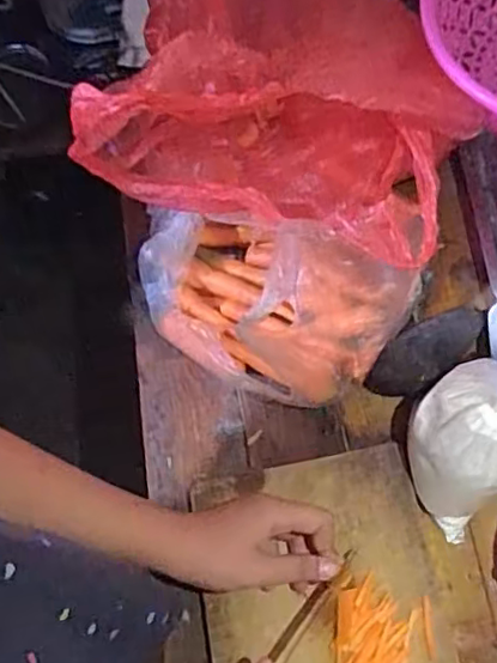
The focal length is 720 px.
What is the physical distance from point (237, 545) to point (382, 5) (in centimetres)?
45.7

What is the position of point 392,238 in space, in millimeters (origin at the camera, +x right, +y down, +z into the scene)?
(110, -70, 539)

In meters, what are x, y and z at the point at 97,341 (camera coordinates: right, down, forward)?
(-0.302, 0.023, 1.536)

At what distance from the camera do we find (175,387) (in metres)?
0.64

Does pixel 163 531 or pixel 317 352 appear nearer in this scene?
pixel 163 531

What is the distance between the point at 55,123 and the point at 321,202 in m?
0.99

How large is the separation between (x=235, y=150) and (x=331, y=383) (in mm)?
218

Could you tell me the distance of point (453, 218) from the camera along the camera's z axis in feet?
2.27

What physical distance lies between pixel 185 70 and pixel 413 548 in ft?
1.30

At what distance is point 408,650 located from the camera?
52.3 centimetres

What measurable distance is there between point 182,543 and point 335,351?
0.22m

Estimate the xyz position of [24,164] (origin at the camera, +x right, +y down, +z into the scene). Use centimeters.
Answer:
(-43.4, -32.9, 151.2)

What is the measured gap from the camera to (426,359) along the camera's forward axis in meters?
0.59

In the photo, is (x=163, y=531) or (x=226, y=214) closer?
(x=163, y=531)

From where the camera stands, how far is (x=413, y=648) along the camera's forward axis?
525 millimetres

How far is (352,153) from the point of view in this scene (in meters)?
0.63

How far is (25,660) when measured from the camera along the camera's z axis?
12.29 inches

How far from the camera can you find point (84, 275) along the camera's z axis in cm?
153.1

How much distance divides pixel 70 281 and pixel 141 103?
3.676 ft

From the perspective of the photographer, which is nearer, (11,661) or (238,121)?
(11,661)

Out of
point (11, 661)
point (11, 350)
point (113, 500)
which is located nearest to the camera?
point (11, 661)

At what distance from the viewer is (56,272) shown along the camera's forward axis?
154.4 cm

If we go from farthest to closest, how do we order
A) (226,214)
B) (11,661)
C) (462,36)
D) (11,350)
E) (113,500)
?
(11,350) → (462,36) → (226,214) → (113,500) → (11,661)
